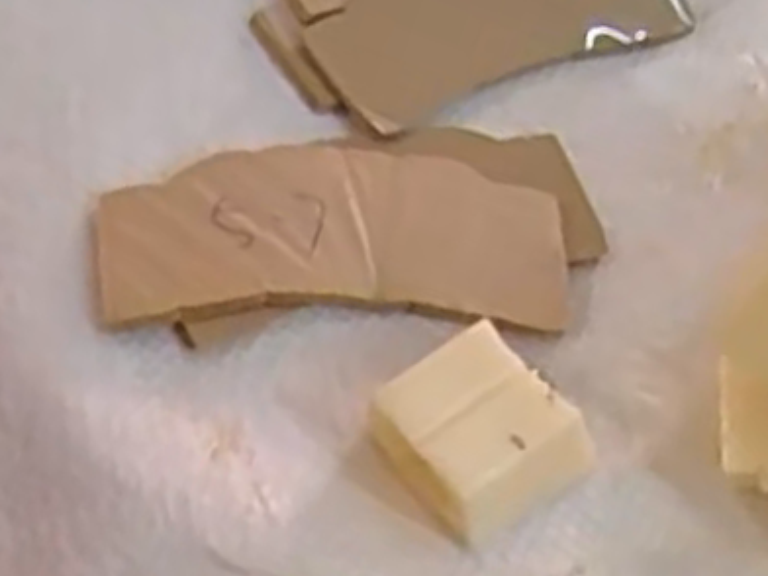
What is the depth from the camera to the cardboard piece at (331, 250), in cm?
33.3
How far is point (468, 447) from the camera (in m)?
0.277
